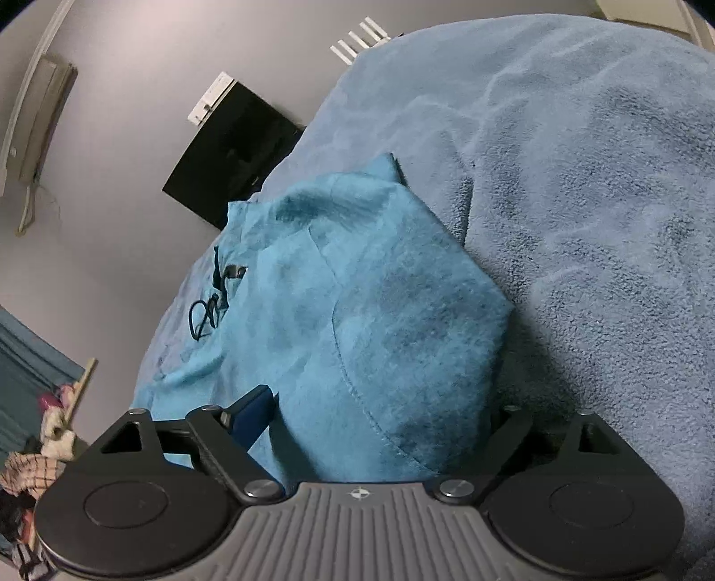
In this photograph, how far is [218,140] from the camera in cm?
154.1

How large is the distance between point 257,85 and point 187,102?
0.437m

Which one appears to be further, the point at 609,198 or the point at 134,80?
the point at 134,80

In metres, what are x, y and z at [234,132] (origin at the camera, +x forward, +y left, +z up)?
(1.532, 0.672, 0.919)

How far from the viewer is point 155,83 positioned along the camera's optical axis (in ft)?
4.488

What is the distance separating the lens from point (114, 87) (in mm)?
1301

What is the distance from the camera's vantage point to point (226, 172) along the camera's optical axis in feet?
5.435

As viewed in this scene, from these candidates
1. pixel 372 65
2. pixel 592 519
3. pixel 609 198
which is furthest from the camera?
pixel 372 65

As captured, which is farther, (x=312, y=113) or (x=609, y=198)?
(x=312, y=113)

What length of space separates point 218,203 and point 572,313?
1.964 m

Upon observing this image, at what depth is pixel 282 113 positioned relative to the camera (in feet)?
5.288

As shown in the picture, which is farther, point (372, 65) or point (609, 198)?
point (372, 65)

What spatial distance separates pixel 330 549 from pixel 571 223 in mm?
150

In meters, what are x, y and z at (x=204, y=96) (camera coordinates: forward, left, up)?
(1.500, 0.894, 1.197)

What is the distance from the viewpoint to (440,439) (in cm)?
8.5

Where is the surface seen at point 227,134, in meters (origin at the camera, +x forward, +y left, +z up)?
(1.533, 0.712, 0.912)

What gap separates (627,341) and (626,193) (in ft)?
0.208

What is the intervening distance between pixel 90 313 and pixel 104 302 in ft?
0.518

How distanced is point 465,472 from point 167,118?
2191 mm

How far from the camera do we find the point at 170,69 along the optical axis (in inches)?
52.67

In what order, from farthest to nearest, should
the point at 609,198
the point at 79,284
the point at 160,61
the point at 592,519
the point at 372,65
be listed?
the point at 79,284 → the point at 160,61 → the point at 372,65 → the point at 609,198 → the point at 592,519

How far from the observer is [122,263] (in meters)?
2.014

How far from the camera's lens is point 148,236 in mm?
1928
